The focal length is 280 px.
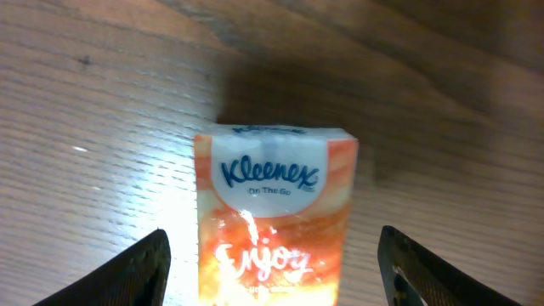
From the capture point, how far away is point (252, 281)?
3.60 inches

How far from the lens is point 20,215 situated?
120 mm

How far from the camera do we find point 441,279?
6.1cm

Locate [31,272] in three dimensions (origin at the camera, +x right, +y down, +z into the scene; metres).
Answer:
(-0.111, 0.056, 0.127)

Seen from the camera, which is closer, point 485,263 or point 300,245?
point 300,245

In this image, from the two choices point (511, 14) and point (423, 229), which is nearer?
point (511, 14)

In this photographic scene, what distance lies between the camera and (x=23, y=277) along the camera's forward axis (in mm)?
128

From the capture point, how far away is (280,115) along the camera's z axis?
0.109m

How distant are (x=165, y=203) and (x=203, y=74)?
0.057 meters

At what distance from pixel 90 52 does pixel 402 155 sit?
0.129m

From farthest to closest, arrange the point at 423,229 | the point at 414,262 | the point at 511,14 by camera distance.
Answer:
the point at 423,229
the point at 511,14
the point at 414,262

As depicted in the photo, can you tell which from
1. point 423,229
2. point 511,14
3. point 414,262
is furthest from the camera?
point 423,229

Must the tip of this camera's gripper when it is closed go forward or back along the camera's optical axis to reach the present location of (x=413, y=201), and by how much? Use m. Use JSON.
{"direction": "forward", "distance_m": 0.023}

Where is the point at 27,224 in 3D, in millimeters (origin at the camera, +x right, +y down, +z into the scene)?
(-107, 32, 121)

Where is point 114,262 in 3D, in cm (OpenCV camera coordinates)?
(-3.9, 2.8, 6.9)

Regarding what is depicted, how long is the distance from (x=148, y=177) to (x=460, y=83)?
0.130 metres

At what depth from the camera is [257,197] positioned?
8.5 cm

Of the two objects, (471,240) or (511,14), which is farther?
(471,240)

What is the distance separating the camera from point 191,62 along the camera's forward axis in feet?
0.342

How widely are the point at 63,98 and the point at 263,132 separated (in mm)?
83

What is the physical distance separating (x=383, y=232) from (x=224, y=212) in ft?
0.166

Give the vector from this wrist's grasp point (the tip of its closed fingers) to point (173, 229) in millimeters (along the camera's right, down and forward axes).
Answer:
(-42, -1, 26)

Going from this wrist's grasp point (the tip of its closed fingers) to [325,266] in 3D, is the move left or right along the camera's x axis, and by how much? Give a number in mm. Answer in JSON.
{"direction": "right", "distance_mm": 19}

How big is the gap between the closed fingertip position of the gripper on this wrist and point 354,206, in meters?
0.045

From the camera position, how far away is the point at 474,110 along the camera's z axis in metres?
0.108

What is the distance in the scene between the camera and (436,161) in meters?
0.113

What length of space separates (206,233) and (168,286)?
0.061 metres
